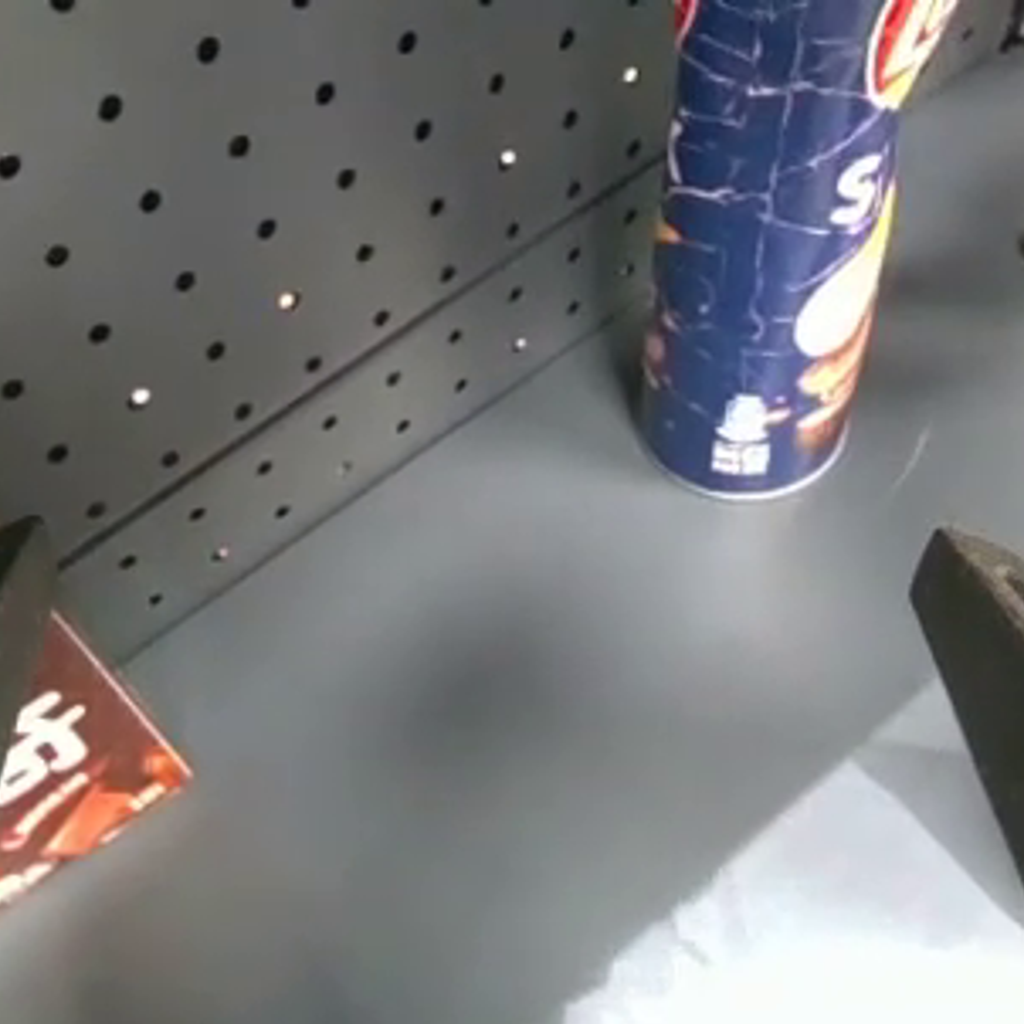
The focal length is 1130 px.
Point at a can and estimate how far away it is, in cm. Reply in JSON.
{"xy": [798, 69], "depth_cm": 22.6}
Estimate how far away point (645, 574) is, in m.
0.352
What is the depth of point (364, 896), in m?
0.316
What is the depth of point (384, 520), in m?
0.377
